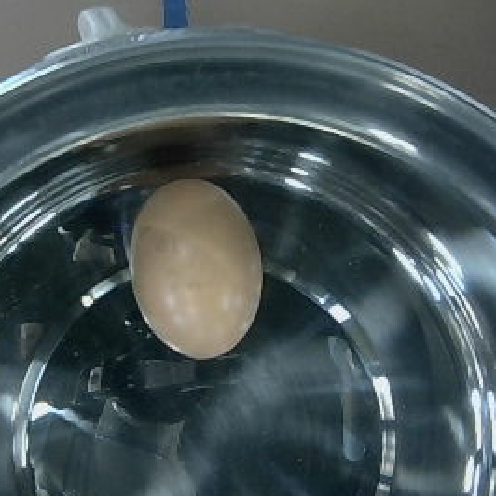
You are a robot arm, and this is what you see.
how wide the egg is? Roughly is fine. Tell me briefly.
Best guess: 4 cm.

Estimate how far from the lens the egg is. Roughly is fine. Answer in a sentence.
Its depth is about 27 cm.

Find the depth of the pot. Roughly is fine. Answer in a sentence.
It's 28 cm away.

